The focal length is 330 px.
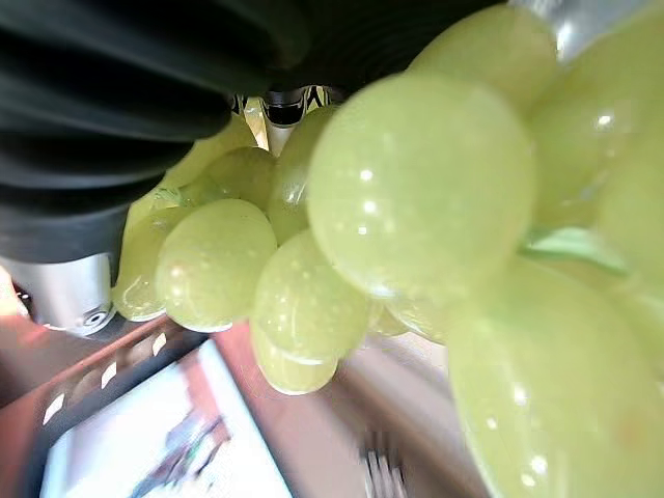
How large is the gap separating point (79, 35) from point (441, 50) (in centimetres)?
6.0

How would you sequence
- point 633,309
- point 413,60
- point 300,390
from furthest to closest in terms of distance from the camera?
1. point 300,390
2. point 413,60
3. point 633,309

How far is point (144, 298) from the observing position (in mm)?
92

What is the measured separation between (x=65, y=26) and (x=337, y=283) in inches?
2.35

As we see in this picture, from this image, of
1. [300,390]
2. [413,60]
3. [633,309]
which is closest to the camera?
[633,309]

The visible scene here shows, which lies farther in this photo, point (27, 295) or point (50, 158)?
point (27, 295)

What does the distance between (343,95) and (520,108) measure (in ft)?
0.139

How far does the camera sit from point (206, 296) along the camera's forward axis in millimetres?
82

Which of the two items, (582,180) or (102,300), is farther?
(102,300)

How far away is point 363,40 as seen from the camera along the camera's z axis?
0.221ft

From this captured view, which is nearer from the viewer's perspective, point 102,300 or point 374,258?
point 374,258

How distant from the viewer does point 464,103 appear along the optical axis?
5.3 cm

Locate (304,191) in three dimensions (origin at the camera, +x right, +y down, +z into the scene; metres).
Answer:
(-0.004, -0.020, 0.089)

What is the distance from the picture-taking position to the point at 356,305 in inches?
3.01

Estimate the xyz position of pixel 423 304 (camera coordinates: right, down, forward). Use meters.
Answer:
(0.020, 0.007, 0.062)

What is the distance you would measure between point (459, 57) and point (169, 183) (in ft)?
0.272

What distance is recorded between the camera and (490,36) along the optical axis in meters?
0.060

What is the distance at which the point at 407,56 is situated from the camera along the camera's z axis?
71mm

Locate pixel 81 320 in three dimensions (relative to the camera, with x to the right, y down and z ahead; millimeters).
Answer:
(-59, 14, 82)

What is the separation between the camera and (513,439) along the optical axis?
0.050 meters

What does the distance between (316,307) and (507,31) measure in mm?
64

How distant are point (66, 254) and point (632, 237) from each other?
0.318 ft

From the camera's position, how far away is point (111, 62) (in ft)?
0.136
